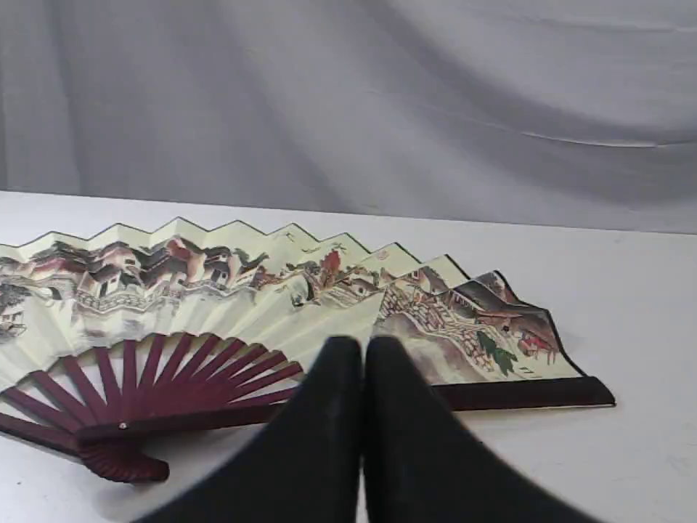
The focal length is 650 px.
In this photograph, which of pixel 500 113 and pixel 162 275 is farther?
pixel 500 113

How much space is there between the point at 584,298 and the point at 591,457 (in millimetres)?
198

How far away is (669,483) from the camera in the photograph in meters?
0.381

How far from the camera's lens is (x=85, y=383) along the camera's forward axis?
41.6 centimetres

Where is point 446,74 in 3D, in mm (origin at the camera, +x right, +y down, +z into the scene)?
(183, -351, 1212)

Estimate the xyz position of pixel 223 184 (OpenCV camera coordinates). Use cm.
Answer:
(-25.0, -15.4, 130.7)

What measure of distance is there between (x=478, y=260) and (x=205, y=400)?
31.3cm

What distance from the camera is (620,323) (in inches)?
21.03

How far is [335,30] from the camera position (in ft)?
3.916

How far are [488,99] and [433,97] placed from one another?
0.338 ft

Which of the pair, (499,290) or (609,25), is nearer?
(499,290)

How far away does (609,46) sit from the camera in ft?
3.840

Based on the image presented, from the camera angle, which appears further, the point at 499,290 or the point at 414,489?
the point at 499,290

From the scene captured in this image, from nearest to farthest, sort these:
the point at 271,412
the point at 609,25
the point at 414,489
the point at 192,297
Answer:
the point at 414,489 < the point at 271,412 < the point at 192,297 < the point at 609,25

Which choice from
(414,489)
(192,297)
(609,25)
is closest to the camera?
(414,489)

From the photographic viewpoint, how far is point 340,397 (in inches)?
3.61

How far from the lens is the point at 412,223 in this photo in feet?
2.216

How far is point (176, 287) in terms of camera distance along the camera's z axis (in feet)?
1.687

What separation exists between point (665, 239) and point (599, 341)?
0.800ft

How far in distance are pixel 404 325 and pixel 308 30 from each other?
857mm

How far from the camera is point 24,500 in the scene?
33.7cm

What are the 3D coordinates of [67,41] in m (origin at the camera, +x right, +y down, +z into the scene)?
(-0.523, -0.410, 1.220)

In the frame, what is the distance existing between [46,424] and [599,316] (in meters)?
0.416
